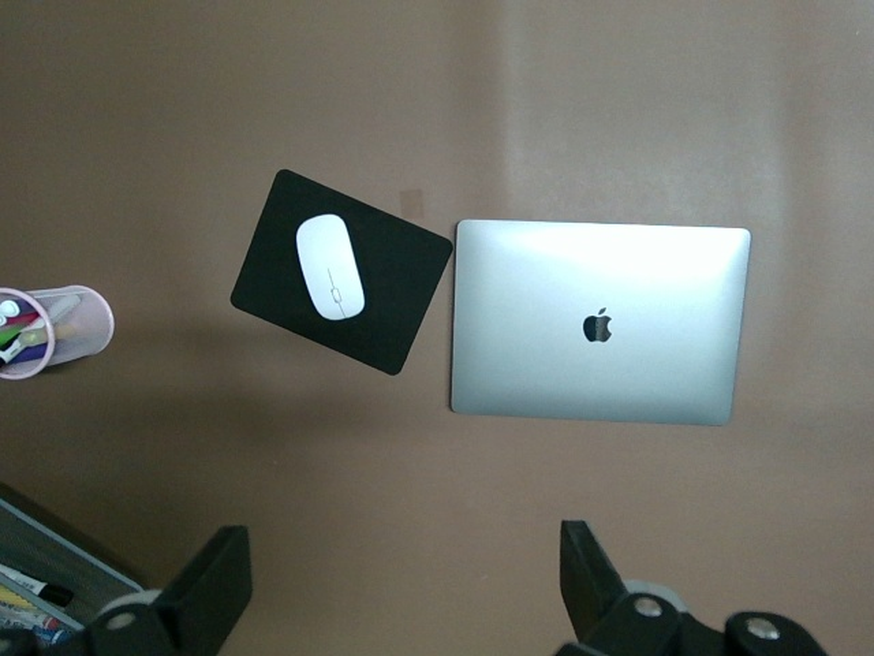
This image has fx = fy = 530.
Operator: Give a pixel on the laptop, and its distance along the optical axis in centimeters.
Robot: (601,320), 56 cm
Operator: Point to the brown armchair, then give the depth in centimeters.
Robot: not found
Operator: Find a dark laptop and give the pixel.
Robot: dark laptop not found
